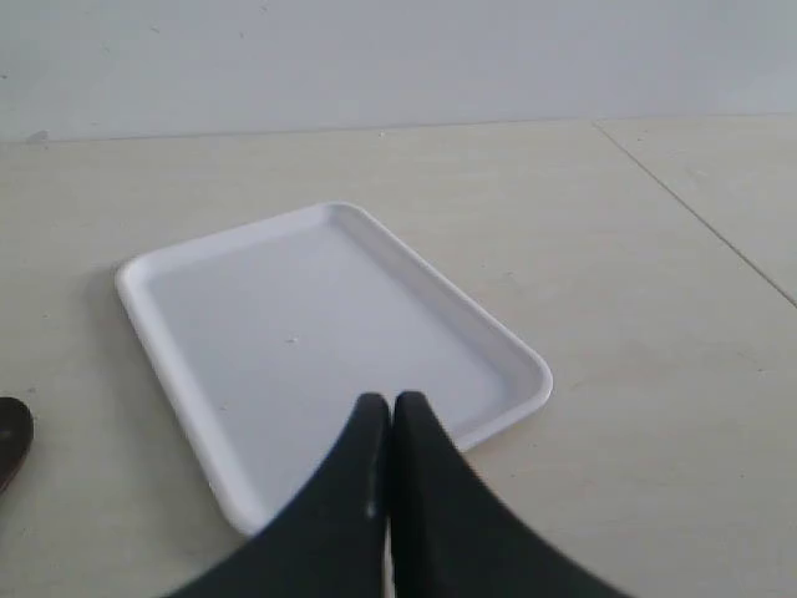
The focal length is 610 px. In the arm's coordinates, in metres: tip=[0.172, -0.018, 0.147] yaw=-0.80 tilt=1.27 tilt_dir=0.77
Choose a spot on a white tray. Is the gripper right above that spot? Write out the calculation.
White tray: at (313, 313)
Spot straight below the gripper: below the image
Offset right in the image ≈ -0.051 m
Offset up in the image ≈ 0.233 m
Image right, in the arm's axes = (cos(yaw), sin(yaw)) = (cos(-0.80), sin(-0.80)) = (0.697, -0.717)
Image up, in the arm's axes = (-sin(yaw), cos(yaw)) = (0.717, 0.697)
Move = offset right * image right + offset up * image up = -0.051 * (0.697, -0.717) + 0.233 * (0.717, 0.697) = (0.132, 0.199) m
Target = tip + move = (0.172, -0.018) + (0.132, 0.199) = (0.304, 0.181) m
Distance to move = sqrt(0.132^2 + 0.199^2) = 0.239 m
Lined up (within 0.02 m)? 0.239 >= 0.02, so no
